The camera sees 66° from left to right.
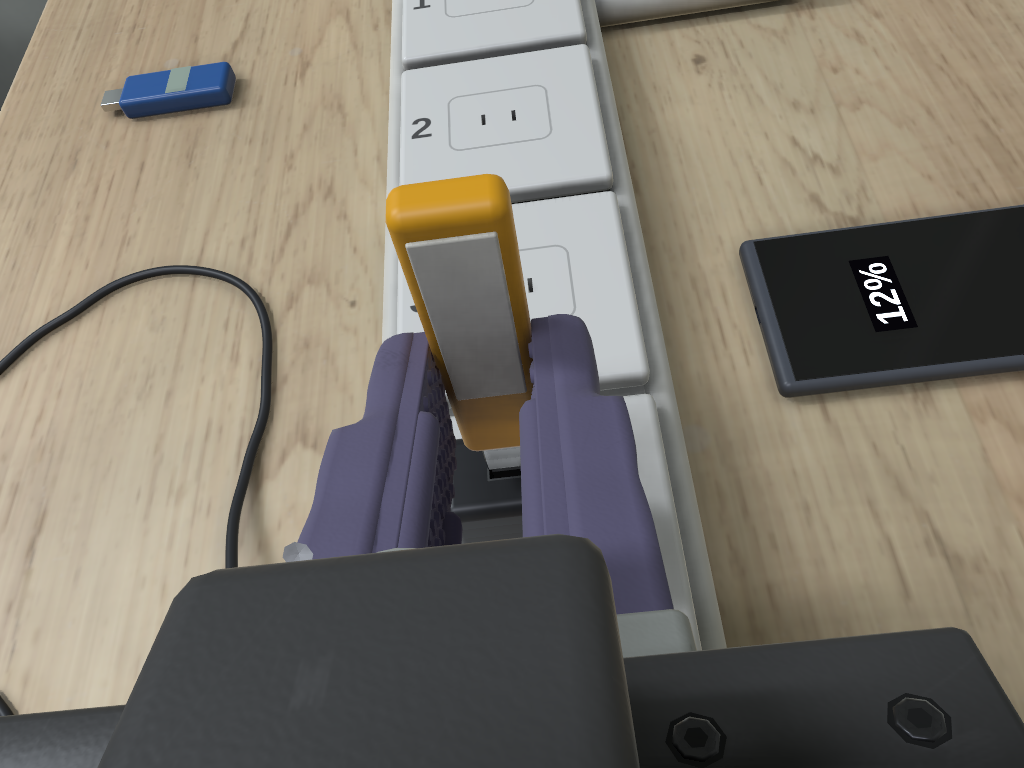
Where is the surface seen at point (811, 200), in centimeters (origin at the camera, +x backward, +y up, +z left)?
(-33.4, 7.8, -12.7)

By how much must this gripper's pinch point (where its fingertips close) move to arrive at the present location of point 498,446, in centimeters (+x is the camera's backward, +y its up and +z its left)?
(-1.7, -1.4, -0.1)

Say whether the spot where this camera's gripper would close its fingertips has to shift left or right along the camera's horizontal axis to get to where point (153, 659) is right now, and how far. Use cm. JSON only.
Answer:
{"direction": "left", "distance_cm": 1.9}

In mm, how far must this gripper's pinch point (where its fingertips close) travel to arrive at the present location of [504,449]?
27

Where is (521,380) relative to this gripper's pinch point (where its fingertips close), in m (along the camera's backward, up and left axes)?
(0.006, 0.001, -0.006)

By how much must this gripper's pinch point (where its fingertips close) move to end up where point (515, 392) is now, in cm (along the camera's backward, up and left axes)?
(0.3, -0.2, -0.5)

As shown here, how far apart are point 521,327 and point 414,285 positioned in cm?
2.2

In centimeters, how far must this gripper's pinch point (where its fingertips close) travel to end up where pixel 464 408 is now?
0.8

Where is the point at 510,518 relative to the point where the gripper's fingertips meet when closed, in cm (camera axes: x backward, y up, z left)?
(-3.5, -3.3, -0.4)

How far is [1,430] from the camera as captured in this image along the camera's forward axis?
32.3 cm

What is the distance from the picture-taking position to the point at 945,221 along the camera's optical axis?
1.012ft

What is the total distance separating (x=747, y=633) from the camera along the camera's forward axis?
246 millimetres

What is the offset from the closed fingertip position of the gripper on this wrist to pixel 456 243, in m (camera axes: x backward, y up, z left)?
(0.039, 0.021, 0.004)

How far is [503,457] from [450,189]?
0.081m

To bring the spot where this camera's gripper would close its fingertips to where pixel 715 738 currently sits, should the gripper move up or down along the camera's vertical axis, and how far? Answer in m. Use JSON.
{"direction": "down", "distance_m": 0.029}

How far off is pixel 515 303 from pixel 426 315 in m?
0.015

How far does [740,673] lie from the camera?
0.069 metres

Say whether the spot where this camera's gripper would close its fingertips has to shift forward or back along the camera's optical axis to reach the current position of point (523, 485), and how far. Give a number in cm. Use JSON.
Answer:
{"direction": "back", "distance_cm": 4.6}

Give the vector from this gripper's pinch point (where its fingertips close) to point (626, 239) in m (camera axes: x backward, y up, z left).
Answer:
(-0.137, 0.054, -0.047)

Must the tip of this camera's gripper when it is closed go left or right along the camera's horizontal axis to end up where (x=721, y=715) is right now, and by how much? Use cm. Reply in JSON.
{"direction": "right", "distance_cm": 2.2}
